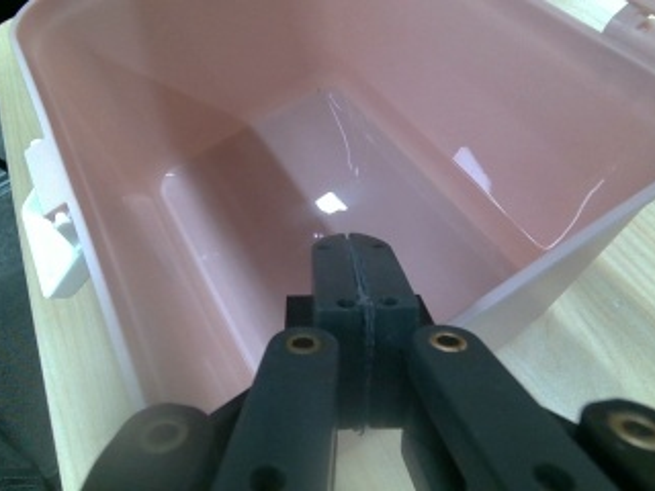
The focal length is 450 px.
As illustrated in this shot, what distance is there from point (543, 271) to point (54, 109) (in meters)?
0.20

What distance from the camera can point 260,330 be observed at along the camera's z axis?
236 mm

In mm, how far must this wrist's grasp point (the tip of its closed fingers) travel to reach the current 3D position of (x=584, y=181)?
135

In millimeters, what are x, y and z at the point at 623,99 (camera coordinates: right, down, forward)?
(105, -52, 161)

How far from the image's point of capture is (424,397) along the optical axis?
0.07 m

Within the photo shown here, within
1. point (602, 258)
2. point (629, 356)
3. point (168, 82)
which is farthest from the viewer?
point (168, 82)

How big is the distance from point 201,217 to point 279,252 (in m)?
0.06

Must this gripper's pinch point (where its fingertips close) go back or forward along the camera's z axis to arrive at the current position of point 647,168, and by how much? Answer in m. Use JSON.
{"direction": "forward", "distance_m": 0.043}

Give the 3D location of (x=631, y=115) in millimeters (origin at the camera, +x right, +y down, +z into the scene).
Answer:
(108, -46, 162)

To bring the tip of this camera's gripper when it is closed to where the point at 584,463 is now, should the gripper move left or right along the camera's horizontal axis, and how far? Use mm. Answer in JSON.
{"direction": "right", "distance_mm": 24}

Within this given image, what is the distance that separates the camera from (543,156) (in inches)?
8.06

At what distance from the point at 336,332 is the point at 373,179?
0.20 metres

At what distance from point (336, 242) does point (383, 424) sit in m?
0.05

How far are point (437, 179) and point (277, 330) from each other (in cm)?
12.7

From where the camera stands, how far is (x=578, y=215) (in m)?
0.20

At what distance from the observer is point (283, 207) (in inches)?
10.61

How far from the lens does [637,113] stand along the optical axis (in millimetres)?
158

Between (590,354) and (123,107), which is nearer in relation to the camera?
(590,354)

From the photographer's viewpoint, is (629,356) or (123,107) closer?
(629,356)

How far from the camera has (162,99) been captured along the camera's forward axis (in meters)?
0.26

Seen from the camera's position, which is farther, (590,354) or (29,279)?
(29,279)

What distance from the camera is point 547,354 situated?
0.21 metres

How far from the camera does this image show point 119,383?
235mm

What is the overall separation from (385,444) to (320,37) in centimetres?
23.9

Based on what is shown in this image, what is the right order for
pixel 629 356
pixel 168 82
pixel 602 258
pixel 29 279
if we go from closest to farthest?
pixel 629 356
pixel 602 258
pixel 168 82
pixel 29 279

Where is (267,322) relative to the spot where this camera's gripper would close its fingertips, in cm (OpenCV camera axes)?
(-3.6, 3.5, 12.5)

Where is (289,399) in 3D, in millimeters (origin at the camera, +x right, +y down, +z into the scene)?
(-5, 21, 60)
